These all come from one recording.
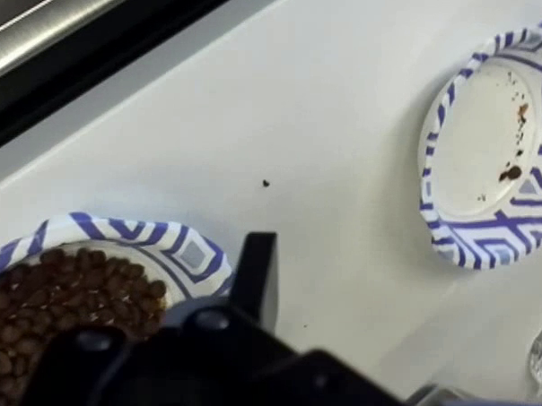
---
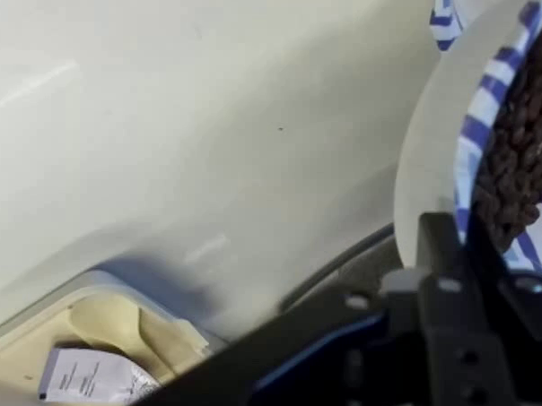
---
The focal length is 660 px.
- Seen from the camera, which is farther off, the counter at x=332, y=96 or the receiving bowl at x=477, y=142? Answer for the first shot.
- the receiving bowl
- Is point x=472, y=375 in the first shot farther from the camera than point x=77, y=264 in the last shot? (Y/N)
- Y
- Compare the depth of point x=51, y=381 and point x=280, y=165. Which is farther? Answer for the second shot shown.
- point x=51, y=381
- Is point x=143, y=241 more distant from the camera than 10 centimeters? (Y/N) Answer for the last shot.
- Y
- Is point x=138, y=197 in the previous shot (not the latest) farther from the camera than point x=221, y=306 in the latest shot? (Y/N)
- N
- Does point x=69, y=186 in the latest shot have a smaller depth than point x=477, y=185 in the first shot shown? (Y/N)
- Y
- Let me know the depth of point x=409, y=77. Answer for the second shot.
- 33.6 centimeters
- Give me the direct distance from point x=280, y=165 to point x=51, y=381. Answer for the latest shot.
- 20.1 centimeters
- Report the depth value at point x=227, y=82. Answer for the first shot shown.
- 31.1 centimeters
